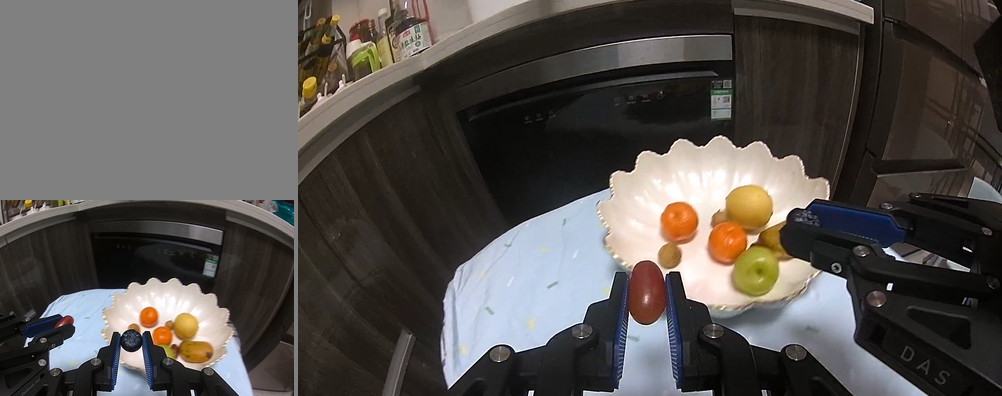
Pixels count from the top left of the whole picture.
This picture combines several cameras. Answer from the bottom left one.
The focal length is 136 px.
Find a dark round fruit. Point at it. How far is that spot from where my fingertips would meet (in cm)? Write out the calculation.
Where the fingertips would meet: pixel (132, 337), depth ≈ 12.9 cm
Dark round fruit: pixel (131, 340), depth ≈ 11.4 cm
Ahead = object depth - fingertip depth = 11.4 - 12.9 = -1.5 cm
Right of the fingertips ≈ 0.0 cm
Down from the fingertips ≈ -0.2 cm
Total distance = √(ahead² + right² + down²) = √((-1.5)² + 0.0² + (-0.2)²) = 1.5 cm
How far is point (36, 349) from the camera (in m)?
0.089
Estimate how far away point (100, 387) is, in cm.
6.6
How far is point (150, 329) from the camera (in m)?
0.318
